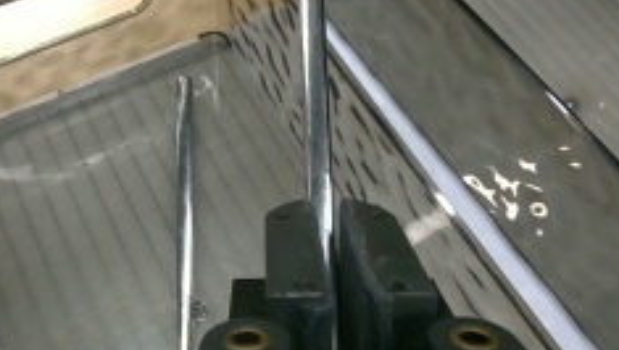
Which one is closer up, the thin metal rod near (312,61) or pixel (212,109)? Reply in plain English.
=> From the camera's viewpoint, the closer of the thin metal rod near (312,61) and pixel (212,109) is the thin metal rod near (312,61).
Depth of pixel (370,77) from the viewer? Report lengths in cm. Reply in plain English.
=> Pixel (370,77) is at a depth of 28.8 cm.
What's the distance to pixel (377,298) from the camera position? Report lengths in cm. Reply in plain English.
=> In this image, the depth of pixel (377,298) is roughly 7.7 cm.
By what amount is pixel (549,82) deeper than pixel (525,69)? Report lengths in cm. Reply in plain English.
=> Subtracting the depth of pixel (525,69) from that of pixel (549,82) gives 9.7 cm.
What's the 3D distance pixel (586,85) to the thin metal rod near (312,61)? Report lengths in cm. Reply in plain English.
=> Pixel (586,85) and the thin metal rod near (312,61) sit about 23.6 cm from each other.
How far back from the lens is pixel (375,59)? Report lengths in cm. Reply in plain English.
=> The range from the camera to pixel (375,59) is 28.0 cm.
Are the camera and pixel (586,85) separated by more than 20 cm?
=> yes
